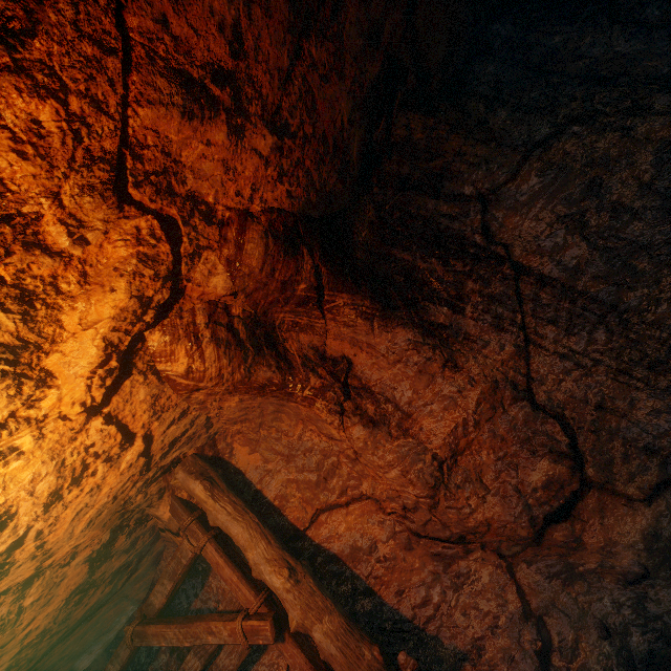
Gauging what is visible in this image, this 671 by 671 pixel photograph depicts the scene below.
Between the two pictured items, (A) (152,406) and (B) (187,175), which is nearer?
(B) (187,175)

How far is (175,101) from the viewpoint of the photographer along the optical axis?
1782mm

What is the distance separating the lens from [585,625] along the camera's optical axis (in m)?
3.10

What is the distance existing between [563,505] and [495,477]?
63 centimetres

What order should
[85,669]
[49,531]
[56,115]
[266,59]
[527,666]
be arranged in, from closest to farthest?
[56,115] → [266,59] → [49,531] → [527,666] → [85,669]

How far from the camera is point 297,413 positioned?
376cm

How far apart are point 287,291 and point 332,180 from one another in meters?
1.10

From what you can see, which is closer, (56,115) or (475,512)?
(56,115)

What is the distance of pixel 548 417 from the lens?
3.16 metres

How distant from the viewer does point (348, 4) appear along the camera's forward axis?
7.75 ft

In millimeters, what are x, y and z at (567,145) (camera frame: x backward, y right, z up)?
(-3258, 2255, 1848)

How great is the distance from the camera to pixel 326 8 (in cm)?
227

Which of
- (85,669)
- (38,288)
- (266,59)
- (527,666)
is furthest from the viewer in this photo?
(85,669)

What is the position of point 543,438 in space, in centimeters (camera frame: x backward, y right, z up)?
(-312, 194, -96)

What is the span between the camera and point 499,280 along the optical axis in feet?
11.4

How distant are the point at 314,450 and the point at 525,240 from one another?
3.15 m

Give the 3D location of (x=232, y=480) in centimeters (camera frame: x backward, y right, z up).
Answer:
(-407, -125, -176)

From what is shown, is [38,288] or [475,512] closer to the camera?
[38,288]

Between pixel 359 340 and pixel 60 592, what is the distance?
3846 mm

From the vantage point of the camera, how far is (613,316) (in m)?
3.13

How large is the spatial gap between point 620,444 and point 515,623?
1979 mm

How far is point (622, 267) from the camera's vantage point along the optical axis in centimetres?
308

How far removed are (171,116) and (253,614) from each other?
4097 mm
